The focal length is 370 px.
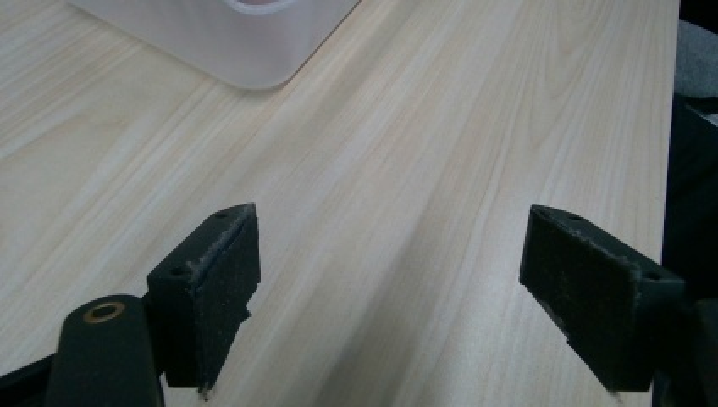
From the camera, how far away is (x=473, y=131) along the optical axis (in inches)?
7.27

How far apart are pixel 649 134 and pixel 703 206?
0.120m

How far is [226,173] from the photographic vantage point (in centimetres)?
15.4

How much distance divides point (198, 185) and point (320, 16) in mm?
95

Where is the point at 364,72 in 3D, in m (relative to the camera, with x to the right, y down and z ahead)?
(0.004, -0.069, 0.193)

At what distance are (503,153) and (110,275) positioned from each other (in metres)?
0.175

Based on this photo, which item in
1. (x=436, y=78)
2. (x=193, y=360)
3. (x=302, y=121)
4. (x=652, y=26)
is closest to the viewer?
(x=193, y=360)

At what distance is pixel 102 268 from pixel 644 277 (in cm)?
15.4

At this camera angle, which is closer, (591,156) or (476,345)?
(476,345)

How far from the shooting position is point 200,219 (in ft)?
0.470

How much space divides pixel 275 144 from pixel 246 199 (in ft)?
0.096

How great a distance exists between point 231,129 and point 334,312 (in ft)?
0.304

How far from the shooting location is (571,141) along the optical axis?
191 mm

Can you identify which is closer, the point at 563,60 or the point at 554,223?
the point at 554,223

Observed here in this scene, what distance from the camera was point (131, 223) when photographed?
0.139 m

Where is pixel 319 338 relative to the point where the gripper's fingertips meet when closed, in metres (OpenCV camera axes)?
(-0.024, 0.041, 0.017)

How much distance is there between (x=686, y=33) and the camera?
4.626 ft

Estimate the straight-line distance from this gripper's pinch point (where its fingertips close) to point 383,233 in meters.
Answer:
0.040

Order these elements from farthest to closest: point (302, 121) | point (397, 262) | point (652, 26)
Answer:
1. point (652, 26)
2. point (302, 121)
3. point (397, 262)

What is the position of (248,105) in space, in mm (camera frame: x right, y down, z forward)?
(-51, -45, 172)

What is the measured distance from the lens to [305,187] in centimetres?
15.7

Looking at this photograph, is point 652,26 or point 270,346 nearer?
point 270,346

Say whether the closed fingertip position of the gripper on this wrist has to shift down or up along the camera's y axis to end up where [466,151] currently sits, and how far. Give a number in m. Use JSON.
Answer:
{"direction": "up", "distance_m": 0.031}

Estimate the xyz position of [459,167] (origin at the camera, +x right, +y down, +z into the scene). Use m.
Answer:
(0.048, -0.017, 0.173)

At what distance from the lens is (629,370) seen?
2.23 inches

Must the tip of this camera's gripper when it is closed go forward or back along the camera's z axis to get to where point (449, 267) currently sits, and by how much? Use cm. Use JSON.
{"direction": "forward", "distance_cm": 3.7}

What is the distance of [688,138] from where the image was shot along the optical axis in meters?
0.298
